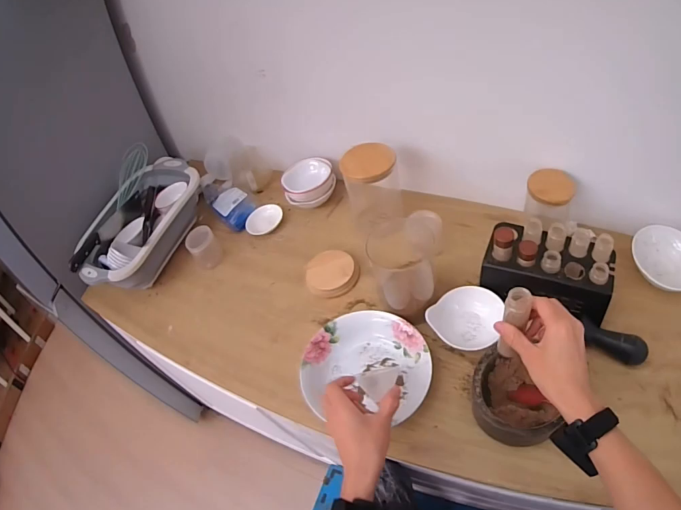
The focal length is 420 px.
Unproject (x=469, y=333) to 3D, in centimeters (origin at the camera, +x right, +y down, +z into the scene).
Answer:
(20.3, 12.5, 62.8)

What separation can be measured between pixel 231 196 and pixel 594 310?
0.778 meters

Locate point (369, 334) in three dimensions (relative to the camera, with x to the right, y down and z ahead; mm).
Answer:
(44, 125, 648)

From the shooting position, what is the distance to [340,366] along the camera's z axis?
2.122ft

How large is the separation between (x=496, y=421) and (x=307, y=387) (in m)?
0.295

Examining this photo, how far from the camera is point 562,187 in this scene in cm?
60.9

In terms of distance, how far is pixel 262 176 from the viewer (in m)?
0.990

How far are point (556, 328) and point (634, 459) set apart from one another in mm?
154

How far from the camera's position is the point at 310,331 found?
706 millimetres

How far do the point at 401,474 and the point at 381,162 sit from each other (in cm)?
53.2

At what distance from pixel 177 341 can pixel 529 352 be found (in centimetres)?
64.4

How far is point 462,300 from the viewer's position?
632 millimetres

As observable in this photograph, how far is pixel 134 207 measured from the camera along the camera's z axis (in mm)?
1025

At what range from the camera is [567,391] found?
0.338 m

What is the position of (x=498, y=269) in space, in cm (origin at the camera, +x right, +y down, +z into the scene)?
(24.1, 2.3, 60.2)

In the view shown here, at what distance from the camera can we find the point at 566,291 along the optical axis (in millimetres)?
548

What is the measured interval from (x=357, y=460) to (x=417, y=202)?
1.810 ft

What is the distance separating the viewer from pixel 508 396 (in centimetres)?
49.8
